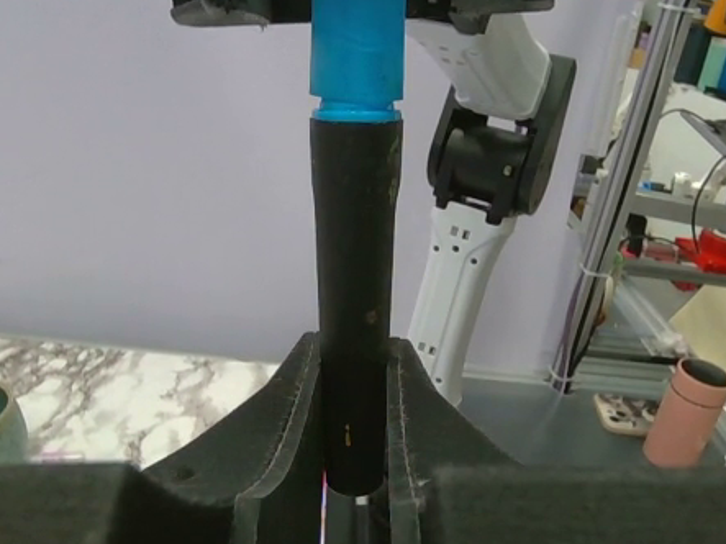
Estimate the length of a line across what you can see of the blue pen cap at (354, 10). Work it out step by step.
True span ≈ 1.4 cm
Edge pixels: (313, 9), (405, 12)
Span in pixels = √((405 − 313)² + (12 − 9)²) = 92 px
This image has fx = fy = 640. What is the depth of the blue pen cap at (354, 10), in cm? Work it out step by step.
Depth = focal length × true span / span in pixels = 640 × 1.4 / 92 = 9.7 cm
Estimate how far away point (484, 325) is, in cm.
92.1
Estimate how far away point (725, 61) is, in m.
3.503
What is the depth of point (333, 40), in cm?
9.9
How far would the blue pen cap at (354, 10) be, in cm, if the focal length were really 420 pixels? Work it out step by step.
Depth = focal length × true span / span in pixels = 420 × 1.4 / 92 = 6.4 cm
